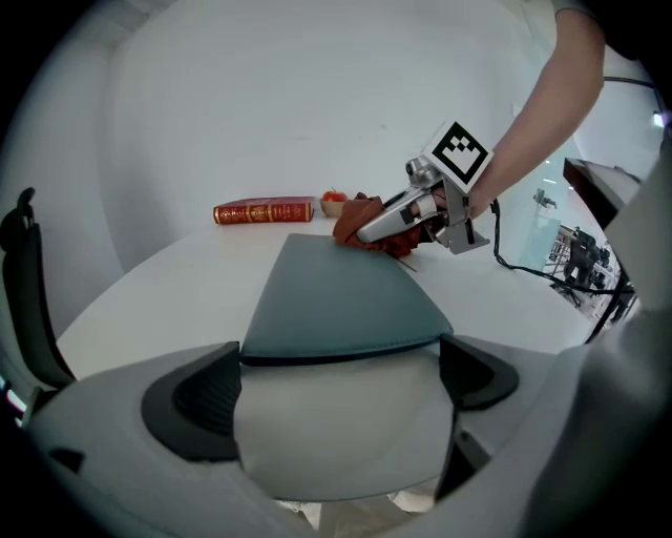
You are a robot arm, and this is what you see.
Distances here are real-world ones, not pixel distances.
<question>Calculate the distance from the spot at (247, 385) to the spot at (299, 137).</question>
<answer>632 mm</answer>
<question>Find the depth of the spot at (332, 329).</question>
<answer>113 mm</answer>
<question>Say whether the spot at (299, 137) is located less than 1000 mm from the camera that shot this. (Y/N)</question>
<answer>Y</answer>
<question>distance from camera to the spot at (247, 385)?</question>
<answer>79 mm</answer>
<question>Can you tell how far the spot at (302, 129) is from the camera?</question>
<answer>425 mm</answer>
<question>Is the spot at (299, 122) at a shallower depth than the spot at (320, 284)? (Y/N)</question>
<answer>N</answer>
